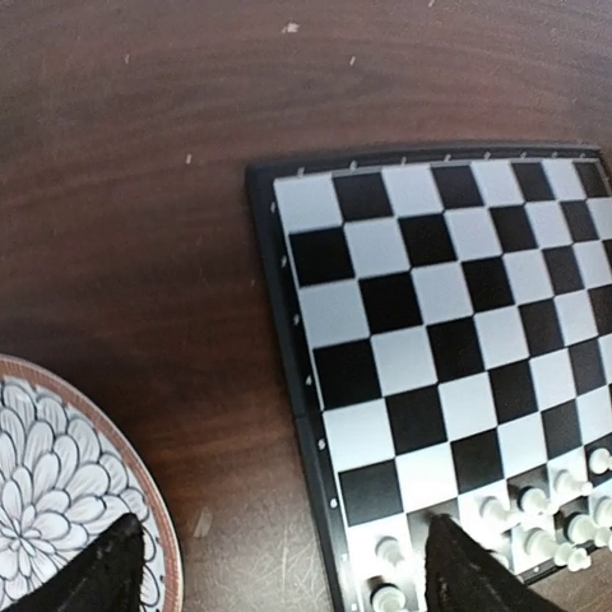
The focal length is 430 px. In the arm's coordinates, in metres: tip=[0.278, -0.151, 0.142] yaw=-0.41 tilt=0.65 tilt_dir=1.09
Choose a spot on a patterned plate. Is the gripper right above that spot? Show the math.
Patterned plate: at (3, 471)
Going straight down, the gripper lands at: (272, 472)
Gap right in the image ≈ -0.156 m
Gap up in the image ≈ -0.011 m
Image right, in the arm's axes = (cos(yaw), sin(yaw)) = (cos(-0.41), sin(-0.41)) = (0.917, -0.399)
Image up, in the arm's axes = (-sin(yaw), cos(yaw)) = (0.399, 0.917)
Move = gap right × image right + gap up × image up = -0.156 × (0.917, -0.399) + (-0.011) × (0.399, 0.917) = (-0.147, 0.052) m
New position = tip + move = (0.278, -0.151) + (-0.147, 0.052) = (0.131, -0.099) m
Distance to move = √((-0.147)² + 0.052²) = 0.156 m
Lined up (within 0.02 m)? 0.156 ≥ 0.02, so no
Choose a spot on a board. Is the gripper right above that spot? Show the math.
Board: at (467, 330)
Going straight down, the gripper lands at: (272, 472)
Gap right in the image ≈ 0.107 m
Gap up in the image ≈ 0.076 m
Image right, in the arm's axes = (cos(yaw), sin(yaw)) = (cos(-0.41), sin(-0.41)) = (0.917, -0.399)
Image up, in the arm's axes = (-sin(yaw), cos(yaw)) = (0.399, 0.917)
Move = gap right × image right + gap up × image up = 0.107 × (0.917, -0.399) + 0.076 × (0.399, 0.917) = (0.128, 0.027) m
New position = tip + move = (0.278, -0.151) + (0.128, 0.027) = (0.406, -0.124) m
Distance to move = √(0.128² + 0.027²) = 0.131 m
Lined up (within 0.02 m)? 0.131 ≥ 0.02, so no
